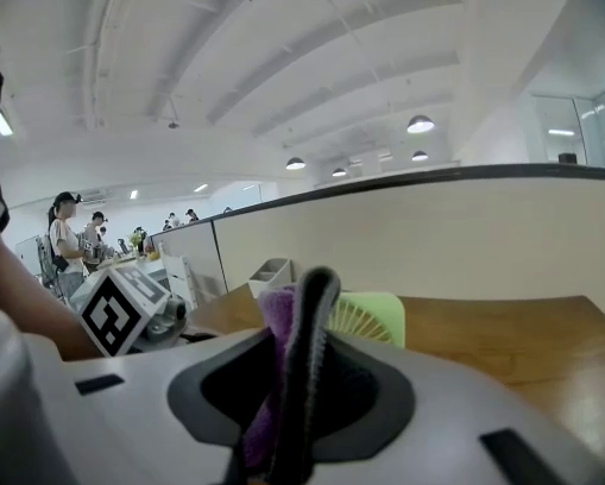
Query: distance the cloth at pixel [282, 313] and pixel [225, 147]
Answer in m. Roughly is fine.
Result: About 5.2 m, straight-line.
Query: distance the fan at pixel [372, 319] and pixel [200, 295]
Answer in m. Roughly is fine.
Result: About 1.3 m, straight-line.
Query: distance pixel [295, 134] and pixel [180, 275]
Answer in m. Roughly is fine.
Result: About 5.2 m, straight-line.
